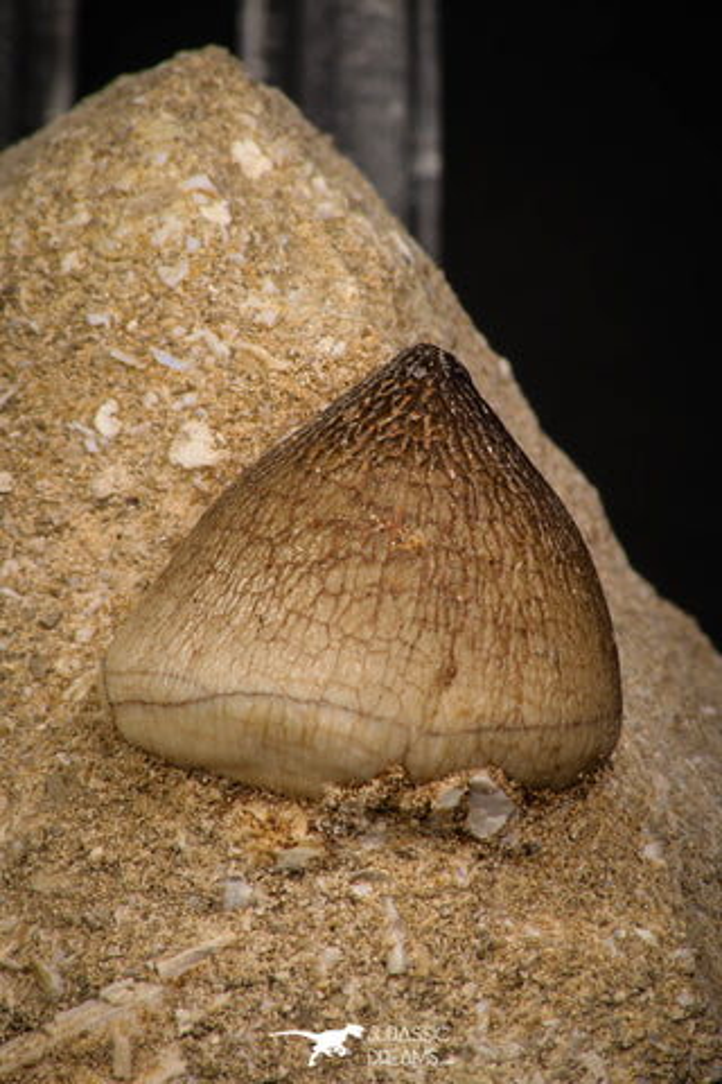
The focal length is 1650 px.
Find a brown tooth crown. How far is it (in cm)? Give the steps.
Position in the image: (380, 608)
Endpoints: (104, 667), (587, 558)
Span in pixels = √((587 - 104)² + (667 - 558)²) = 495 px
Physical span ≈ 1.9 cm
Depth = focal length · physical span / span in pixels = 1650 · 1.9 / 495 = 6.3 cm
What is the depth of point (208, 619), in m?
0.064
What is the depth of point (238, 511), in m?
0.066
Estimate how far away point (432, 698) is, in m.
0.061
